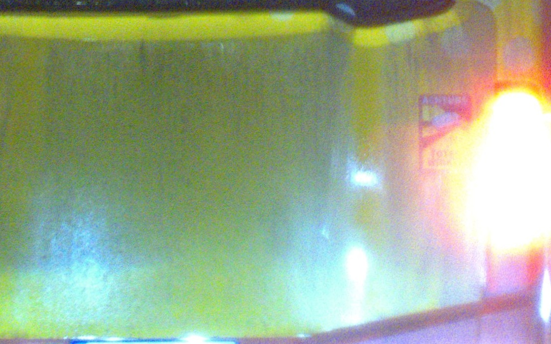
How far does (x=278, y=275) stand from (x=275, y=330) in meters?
0.17

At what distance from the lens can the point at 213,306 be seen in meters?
5.38

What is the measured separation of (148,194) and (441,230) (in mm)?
919

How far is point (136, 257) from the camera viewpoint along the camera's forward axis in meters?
5.36

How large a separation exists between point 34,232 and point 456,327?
1.35 m

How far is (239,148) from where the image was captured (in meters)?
5.40

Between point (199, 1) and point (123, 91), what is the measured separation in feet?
1.19

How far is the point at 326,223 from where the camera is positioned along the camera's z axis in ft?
17.6

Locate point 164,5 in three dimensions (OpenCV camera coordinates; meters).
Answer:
(-0.35, -0.51, 5.36)

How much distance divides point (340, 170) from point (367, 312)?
0.44m

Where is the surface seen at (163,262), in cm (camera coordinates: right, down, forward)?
(-35, 28, 537)

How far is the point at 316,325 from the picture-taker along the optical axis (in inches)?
212

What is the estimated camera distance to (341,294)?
5.40 meters

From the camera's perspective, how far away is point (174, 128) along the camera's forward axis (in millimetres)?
5367

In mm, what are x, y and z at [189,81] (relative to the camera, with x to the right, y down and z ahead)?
(-267, -279, 5369)

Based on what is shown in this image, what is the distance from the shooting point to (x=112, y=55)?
5.37 meters

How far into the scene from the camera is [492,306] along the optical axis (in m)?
5.42

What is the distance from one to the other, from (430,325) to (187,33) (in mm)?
1181
